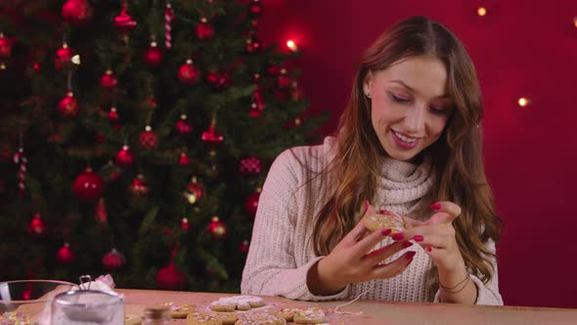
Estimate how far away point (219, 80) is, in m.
2.611
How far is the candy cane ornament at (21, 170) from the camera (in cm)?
255.1
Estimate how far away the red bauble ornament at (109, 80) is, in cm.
246.5
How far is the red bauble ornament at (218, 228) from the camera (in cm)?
259.6
